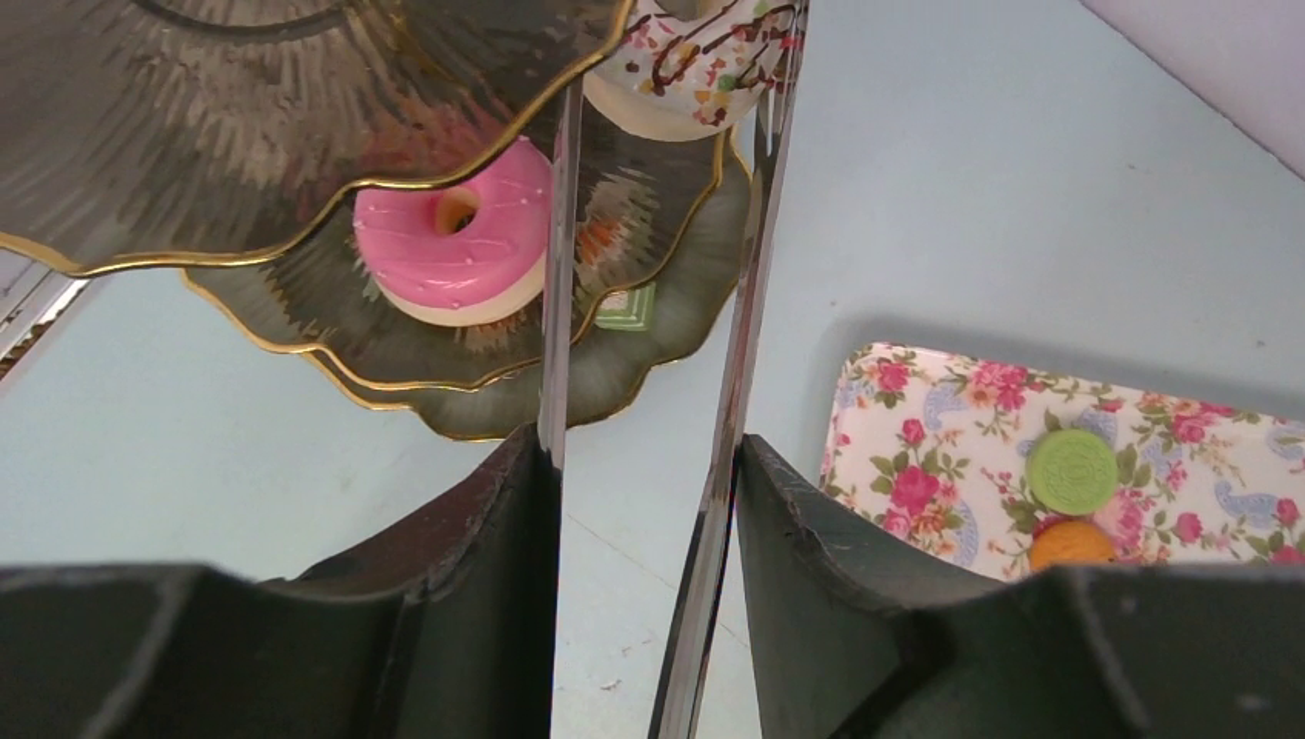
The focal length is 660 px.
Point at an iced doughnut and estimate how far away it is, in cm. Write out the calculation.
Pixel: (450, 242)
Edges: (372, 274), (548, 216)
Size in pixels = sqrt((548 - 372)^2 + (274 - 216)^2) = 185 px
Physical size: about 5.8 cm
Depth = focal length * physical size / size in pixels = 660 * 5.8 / 185 = 20.7 cm
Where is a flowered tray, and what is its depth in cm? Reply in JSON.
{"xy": [939, 422], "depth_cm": 35.1}
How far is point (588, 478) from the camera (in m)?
0.35
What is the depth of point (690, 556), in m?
0.33
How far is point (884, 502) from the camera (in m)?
0.35
